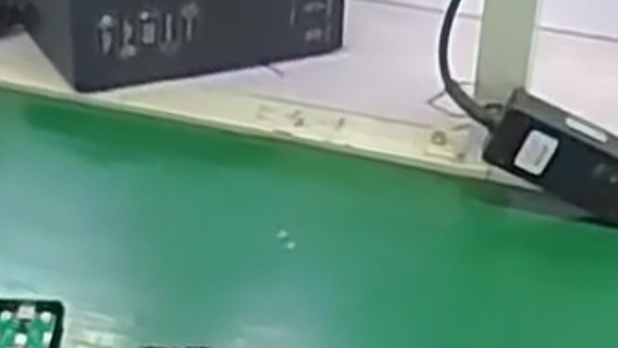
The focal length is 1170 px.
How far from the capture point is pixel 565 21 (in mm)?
1143

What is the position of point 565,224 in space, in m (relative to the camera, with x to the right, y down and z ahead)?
(0.186, 0.037, 0.844)

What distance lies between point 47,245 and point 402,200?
0.885 feet

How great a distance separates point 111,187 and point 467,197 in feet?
0.929

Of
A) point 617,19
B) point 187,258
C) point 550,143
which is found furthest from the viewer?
point 617,19

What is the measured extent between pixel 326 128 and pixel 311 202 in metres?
0.060

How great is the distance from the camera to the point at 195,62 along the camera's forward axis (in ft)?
3.197

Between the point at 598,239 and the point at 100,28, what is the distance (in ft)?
1.343

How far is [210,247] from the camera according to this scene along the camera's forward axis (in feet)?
2.951

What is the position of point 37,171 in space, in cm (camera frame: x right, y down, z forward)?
(-21.5, -0.2, 95.0)

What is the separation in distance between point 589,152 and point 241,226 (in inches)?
10.98

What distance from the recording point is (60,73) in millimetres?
979

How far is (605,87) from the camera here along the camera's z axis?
0.999 meters

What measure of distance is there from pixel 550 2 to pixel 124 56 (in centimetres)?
44.6

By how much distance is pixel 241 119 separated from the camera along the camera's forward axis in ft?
3.018

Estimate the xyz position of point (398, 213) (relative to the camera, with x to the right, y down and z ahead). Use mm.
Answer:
(68, 30, 891)

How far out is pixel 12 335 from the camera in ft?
2.113

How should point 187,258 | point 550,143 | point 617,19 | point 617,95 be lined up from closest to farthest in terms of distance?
point 550,143
point 187,258
point 617,95
point 617,19

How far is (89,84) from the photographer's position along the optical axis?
0.934 meters

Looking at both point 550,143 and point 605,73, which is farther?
point 605,73

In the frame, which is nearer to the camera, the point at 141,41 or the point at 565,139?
the point at 565,139

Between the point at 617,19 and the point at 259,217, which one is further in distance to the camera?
the point at 617,19

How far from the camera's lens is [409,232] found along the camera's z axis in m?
0.875
